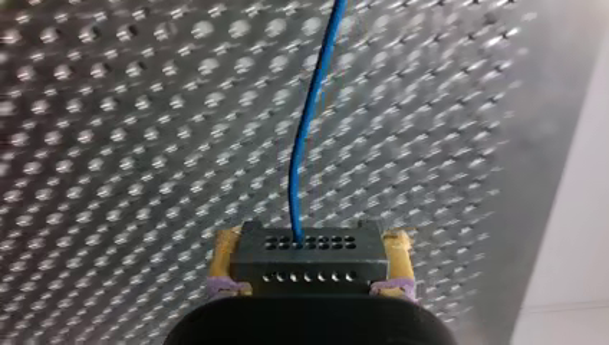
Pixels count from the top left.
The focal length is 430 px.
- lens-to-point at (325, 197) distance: 30 centimetres
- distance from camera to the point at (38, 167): 27 centimetres
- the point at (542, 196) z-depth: 31 centimetres
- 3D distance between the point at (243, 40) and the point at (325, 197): 12 centimetres
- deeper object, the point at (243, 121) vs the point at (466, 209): the point at (466, 209)
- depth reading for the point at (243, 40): 24 centimetres
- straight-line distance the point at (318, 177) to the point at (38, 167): 18 centimetres
